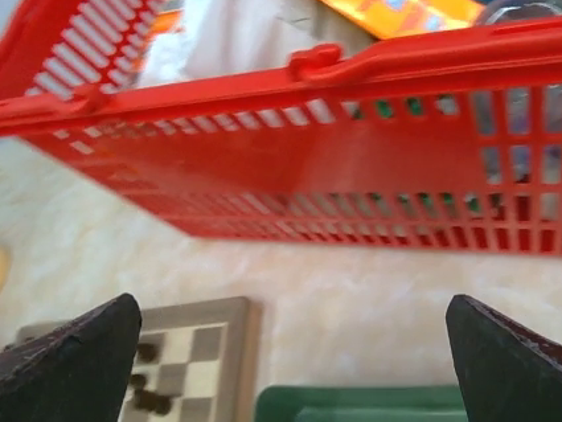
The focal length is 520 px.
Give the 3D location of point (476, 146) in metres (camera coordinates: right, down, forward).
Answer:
(0.096, -0.032, 0.252)

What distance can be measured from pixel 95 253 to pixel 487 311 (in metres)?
0.559

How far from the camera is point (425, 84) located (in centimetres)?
20.9

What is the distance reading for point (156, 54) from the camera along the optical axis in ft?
1.038

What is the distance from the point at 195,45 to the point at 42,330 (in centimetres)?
39.0

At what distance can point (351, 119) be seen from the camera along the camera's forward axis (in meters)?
0.259

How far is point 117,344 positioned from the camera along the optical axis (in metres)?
0.131

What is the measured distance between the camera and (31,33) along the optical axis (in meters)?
0.414

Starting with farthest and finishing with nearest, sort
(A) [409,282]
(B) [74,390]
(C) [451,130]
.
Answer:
(A) [409,282] > (C) [451,130] > (B) [74,390]

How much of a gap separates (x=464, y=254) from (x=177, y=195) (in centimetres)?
23.5

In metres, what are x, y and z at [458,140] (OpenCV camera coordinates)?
(0.087, -0.034, 0.251)

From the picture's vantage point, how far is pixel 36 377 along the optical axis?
3.56 inches

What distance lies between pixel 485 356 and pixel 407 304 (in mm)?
294

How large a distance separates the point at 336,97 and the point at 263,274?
280 mm

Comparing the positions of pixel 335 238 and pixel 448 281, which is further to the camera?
pixel 335 238

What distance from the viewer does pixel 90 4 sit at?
457 millimetres

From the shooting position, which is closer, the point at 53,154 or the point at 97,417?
the point at 97,417

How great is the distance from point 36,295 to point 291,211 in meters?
0.387

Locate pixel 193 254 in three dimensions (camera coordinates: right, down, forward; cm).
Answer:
(-9.0, 4.5, 53.9)

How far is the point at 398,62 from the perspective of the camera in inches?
7.84

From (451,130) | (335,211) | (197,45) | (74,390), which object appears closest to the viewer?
(74,390)

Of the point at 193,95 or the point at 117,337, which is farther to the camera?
the point at 193,95

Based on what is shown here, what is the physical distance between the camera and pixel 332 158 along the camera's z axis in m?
0.304
